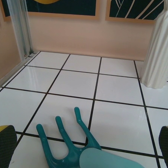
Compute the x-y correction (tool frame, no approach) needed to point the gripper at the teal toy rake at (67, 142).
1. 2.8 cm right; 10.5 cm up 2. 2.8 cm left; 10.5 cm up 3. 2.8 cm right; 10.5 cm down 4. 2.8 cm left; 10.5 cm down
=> 4
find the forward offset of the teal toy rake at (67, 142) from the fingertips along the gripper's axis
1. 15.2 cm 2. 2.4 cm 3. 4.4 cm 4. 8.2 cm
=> 4
